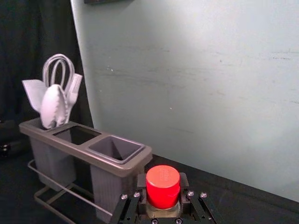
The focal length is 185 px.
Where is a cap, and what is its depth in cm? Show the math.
Location: (162, 185)
Endpoints: (163, 165), (163, 209)
Apparent size = 209 − 165 = 44 px
Actual size ≈ 3.2 cm
Distance = focal length × actual size / apparent size = 185 × 3.2 / 44 = 13.5 cm
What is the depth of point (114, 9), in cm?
78.0
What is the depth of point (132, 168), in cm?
20.5
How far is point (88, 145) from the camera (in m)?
0.243
